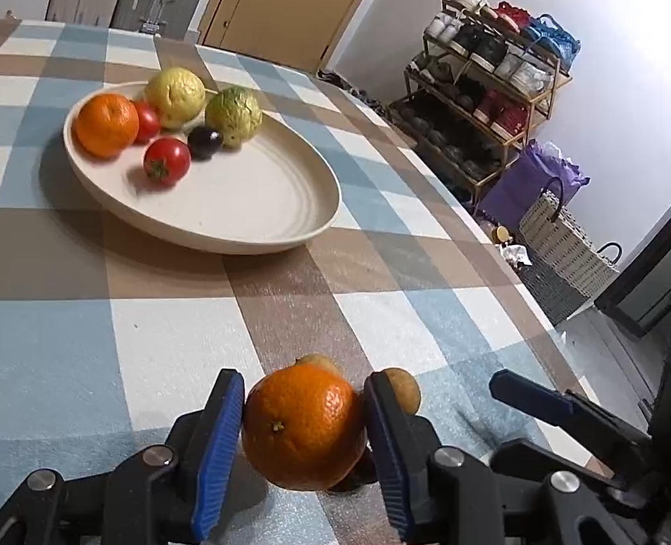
The depth at the spot at pixel (558, 179) is 115.7 cm.
Taking depth into account, the spot at pixel (35, 233) and the spot at pixel (286, 410) are 16.1 cm apart.
Out of the spot at pixel (286, 410) and the spot at pixel (449, 512), the one further from the camera is the spot at pixel (286, 410).
